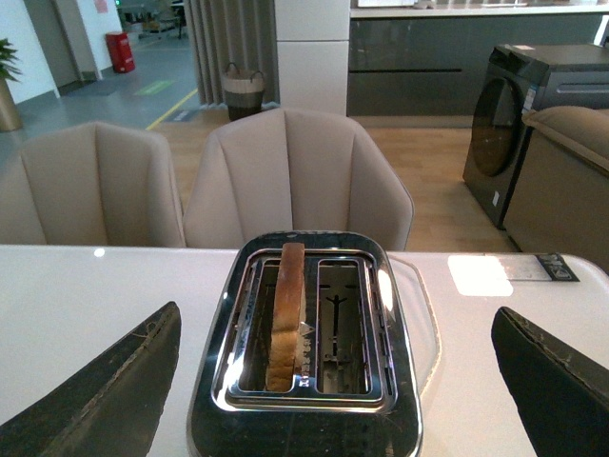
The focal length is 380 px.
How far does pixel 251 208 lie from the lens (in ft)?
2.864

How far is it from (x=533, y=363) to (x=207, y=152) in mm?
815

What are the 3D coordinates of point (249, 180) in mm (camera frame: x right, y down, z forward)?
(-124, -119, 860)

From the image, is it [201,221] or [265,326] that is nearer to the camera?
[265,326]

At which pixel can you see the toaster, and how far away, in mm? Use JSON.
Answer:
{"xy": [304, 432], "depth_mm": 225}

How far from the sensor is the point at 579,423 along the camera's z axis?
73 millimetres

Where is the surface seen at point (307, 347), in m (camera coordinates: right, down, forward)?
(0.002, 0.084, 0.281)

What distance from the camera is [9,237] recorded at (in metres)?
0.829

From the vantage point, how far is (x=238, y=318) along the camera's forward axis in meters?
0.315

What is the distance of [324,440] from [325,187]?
71.8cm

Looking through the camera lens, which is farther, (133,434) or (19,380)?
(19,380)

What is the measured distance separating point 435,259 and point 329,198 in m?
0.311

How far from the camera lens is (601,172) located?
55.16 inches

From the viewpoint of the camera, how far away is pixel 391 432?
226 mm

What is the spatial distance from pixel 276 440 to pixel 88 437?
0.182 metres

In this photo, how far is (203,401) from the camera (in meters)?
0.247

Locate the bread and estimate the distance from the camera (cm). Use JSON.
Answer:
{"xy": [284, 314], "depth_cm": 27.7}

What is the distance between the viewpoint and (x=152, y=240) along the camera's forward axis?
810 millimetres

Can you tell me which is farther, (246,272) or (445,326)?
(445,326)
